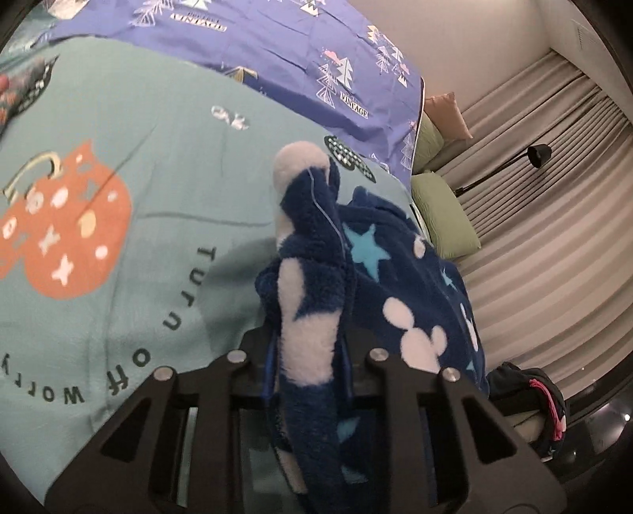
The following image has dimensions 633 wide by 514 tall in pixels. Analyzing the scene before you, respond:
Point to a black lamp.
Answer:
(540, 154)

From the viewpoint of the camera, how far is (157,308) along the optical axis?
0.346 feet

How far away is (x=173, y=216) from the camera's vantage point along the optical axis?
0.445 feet

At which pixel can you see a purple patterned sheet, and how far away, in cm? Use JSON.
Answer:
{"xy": [301, 51], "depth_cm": 57.3}

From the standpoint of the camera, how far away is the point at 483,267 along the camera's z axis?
114.4 centimetres

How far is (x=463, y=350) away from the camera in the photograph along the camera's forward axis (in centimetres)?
18.2

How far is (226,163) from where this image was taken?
0.189 m

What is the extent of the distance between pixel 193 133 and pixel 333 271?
0.600 feet

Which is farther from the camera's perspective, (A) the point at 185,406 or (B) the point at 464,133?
(B) the point at 464,133

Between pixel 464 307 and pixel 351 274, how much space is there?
1.057 ft

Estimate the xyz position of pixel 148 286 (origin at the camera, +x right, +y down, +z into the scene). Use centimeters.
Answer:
(-8.3, 1.9, 10.8)

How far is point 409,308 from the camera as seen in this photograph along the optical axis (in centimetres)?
16.6

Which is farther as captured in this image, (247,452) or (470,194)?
(470,194)

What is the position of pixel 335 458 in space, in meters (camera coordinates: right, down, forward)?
(0.011, 0.078, 0.066)

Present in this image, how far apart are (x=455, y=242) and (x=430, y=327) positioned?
111.3 centimetres

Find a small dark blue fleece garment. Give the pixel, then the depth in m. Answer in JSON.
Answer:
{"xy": [399, 277], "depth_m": 0.193}

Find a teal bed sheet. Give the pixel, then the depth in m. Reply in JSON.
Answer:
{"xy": [137, 245], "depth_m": 0.113}

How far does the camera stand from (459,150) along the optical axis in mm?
1305

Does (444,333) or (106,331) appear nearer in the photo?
(106,331)

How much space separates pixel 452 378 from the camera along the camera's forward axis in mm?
58

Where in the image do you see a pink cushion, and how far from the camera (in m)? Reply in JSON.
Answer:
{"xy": [446, 114], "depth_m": 1.100}

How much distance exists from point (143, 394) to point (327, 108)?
0.744 metres
